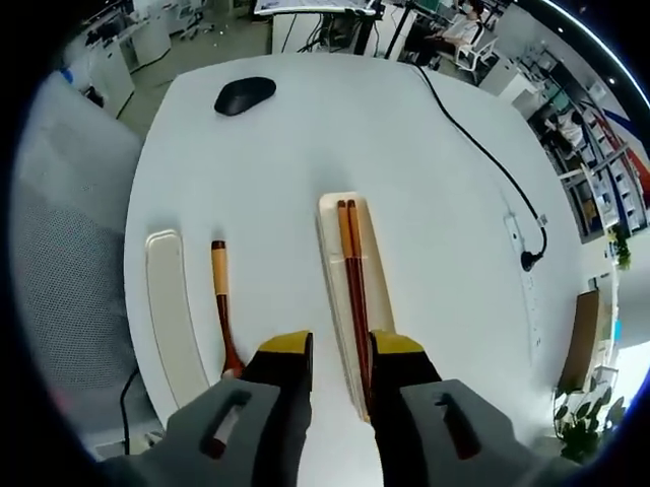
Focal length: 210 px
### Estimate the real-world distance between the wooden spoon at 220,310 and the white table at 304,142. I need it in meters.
about 0.225 m

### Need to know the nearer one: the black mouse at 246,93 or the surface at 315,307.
the surface at 315,307

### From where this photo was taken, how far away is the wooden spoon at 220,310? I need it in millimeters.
about 181 mm

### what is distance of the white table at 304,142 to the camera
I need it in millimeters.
about 261 mm

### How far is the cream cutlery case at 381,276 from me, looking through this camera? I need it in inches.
about 8.0 in

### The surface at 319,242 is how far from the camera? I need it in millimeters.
about 225 mm

